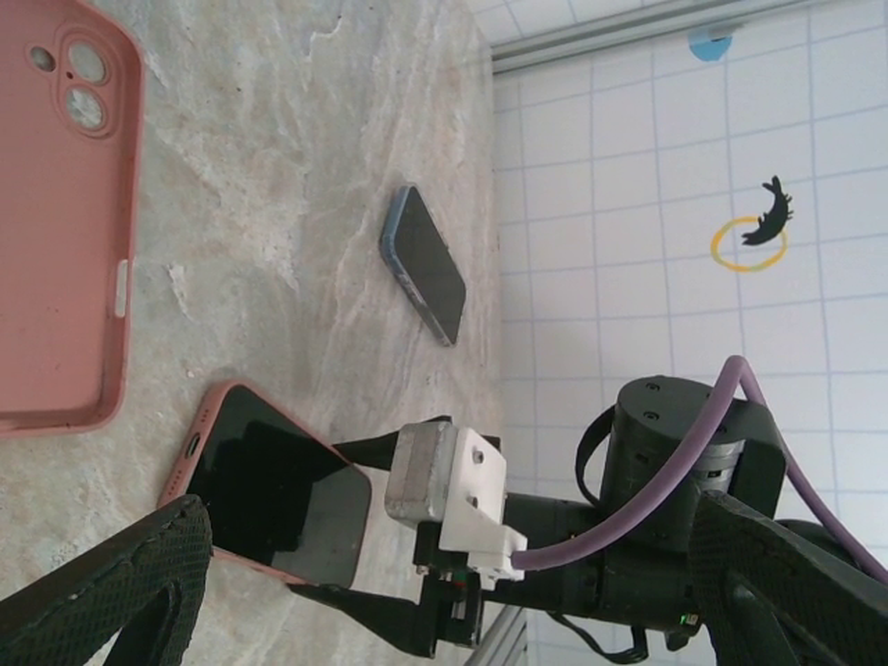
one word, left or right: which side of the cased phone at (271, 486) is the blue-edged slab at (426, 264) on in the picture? right
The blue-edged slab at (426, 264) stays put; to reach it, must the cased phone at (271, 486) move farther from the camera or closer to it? farther
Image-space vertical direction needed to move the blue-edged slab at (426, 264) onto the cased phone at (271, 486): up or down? down
